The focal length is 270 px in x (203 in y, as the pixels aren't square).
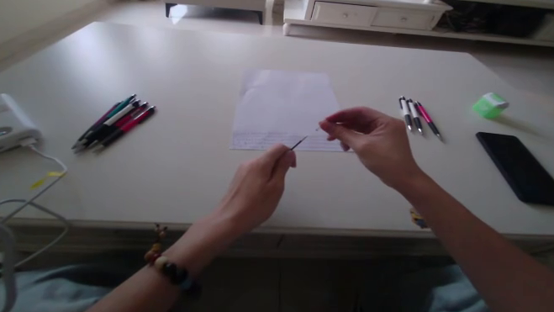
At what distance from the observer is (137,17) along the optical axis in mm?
1603

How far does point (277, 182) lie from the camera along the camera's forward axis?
31.8 cm

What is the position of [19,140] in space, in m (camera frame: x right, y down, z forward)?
(-0.370, -0.032, 0.402)

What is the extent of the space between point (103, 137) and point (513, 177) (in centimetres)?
66.4

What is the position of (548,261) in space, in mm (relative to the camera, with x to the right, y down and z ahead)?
(603, 295, 694)

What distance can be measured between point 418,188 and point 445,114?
381 mm

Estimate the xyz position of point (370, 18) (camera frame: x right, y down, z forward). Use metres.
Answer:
(0.577, -1.088, 1.376)

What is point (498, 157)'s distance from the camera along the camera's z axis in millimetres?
483

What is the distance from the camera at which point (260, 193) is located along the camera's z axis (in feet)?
1.01

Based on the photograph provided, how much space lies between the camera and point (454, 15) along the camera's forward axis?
156.1cm

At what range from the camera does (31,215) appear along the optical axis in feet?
1.12

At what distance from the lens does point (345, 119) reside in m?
0.31

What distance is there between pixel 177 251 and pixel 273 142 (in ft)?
0.81

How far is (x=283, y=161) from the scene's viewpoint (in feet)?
1.10

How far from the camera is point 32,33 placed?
1265 millimetres
